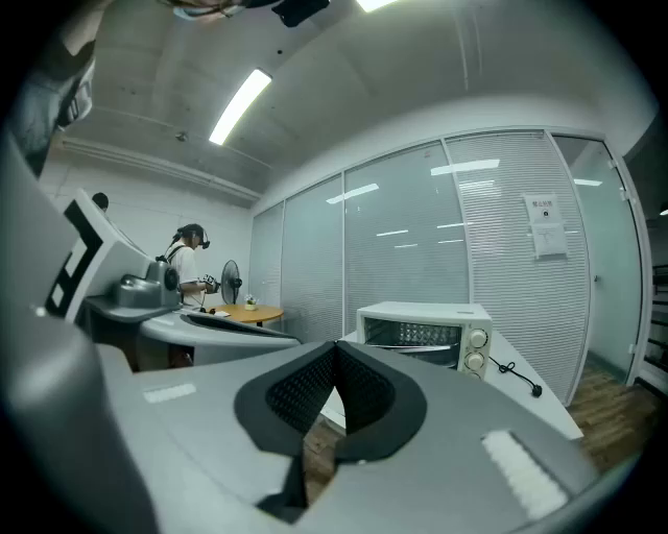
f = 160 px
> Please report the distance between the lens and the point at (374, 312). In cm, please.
About 50.6 centimetres from the camera.
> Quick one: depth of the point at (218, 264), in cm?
About 243.0 centimetres.
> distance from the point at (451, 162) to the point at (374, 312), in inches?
About 55.0 inches apart.
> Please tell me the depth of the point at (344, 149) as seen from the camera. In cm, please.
It's 168.0 centimetres away.
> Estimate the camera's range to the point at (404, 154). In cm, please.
It's 125.2 centimetres away.
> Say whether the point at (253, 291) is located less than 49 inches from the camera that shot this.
No.
